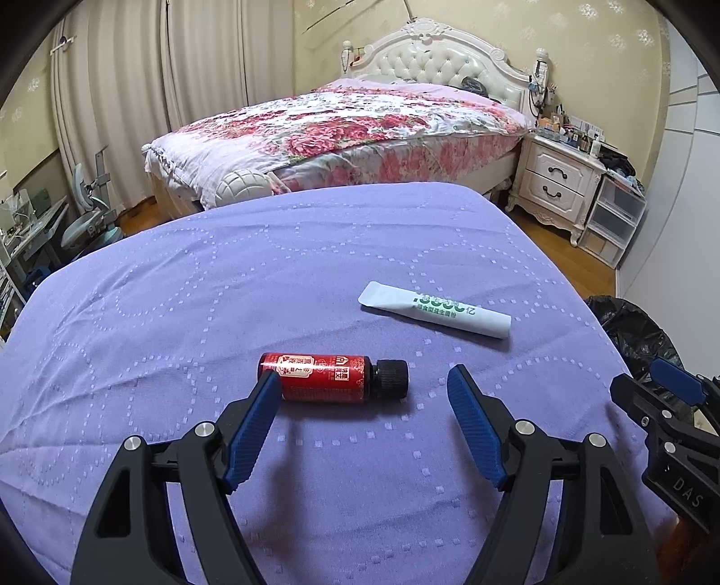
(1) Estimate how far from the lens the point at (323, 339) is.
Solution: 16.0 centimeters
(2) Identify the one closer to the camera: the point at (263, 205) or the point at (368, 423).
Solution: the point at (368, 423)
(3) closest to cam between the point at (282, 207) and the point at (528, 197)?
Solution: the point at (282, 207)
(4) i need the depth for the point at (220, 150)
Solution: 42.8 centimeters
